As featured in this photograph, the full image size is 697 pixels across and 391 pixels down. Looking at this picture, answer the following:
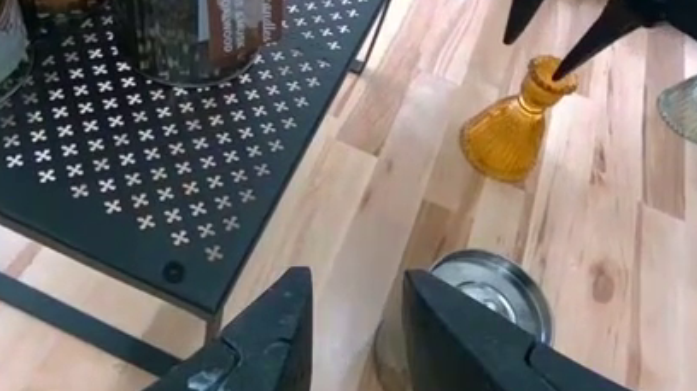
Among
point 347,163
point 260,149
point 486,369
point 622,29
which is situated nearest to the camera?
point 486,369

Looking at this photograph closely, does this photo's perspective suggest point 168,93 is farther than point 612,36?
No

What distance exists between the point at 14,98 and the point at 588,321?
406 mm

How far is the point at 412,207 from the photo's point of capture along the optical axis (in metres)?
0.445

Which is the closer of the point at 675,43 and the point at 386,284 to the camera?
the point at 386,284

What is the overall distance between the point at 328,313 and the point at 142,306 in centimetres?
12.4

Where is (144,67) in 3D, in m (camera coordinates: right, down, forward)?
(-0.103, -0.064, 0.272)

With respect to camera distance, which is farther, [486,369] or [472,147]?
[472,147]

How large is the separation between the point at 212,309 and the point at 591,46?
0.310 metres

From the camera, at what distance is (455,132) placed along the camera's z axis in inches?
19.73

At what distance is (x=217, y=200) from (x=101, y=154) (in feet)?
0.186

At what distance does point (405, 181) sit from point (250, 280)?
0.155m

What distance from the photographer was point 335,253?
0.407 metres

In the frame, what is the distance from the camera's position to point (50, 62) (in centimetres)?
26.4

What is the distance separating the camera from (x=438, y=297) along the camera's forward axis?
0.301 ft

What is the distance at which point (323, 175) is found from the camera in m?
0.443

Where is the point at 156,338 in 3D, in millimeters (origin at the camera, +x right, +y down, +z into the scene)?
(-123, 91, 342)

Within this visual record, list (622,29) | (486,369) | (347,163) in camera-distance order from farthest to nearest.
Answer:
(347,163) > (622,29) > (486,369)

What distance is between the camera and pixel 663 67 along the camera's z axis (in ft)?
2.069

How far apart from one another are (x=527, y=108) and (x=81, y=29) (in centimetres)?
32.5

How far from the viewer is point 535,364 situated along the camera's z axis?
6.9 centimetres

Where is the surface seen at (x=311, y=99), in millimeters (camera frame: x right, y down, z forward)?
(-20, -50, 290)

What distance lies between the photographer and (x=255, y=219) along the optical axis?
244mm
